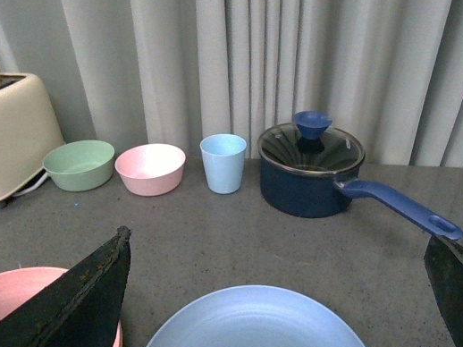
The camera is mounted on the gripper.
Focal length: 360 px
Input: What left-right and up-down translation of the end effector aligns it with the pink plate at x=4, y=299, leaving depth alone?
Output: Left by 275 mm, then down by 254 mm
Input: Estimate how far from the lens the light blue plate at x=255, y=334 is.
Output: 370 mm
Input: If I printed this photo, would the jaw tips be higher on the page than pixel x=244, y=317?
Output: Yes
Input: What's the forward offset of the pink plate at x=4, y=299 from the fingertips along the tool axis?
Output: 186 mm
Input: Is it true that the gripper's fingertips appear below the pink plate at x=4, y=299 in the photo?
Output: No
